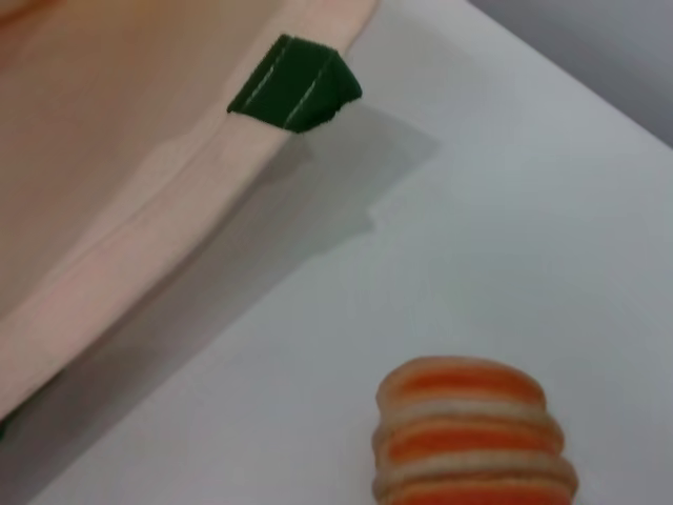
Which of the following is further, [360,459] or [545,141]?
[545,141]

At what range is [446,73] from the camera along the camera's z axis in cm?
37.3

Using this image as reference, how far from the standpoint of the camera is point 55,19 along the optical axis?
0.323 m

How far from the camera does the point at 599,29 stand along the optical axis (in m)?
0.389

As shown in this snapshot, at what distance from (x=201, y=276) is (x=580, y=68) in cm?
28.0

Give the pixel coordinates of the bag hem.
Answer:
[159, 209]

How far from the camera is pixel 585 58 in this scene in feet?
1.337

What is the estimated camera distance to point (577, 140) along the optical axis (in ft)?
1.146

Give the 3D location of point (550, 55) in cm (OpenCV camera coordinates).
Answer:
(13.9, -13.3, 43.1)

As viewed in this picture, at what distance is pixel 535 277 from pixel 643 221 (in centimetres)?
6.8

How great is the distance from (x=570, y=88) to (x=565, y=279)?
13.0cm

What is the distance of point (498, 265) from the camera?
1.005ft

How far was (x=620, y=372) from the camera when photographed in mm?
280

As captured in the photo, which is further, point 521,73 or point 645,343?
point 521,73

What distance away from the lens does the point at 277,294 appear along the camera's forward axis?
29.3 centimetres

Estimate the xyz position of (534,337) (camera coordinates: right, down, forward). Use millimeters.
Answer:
(86, 37, 287)

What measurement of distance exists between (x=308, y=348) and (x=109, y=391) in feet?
0.276
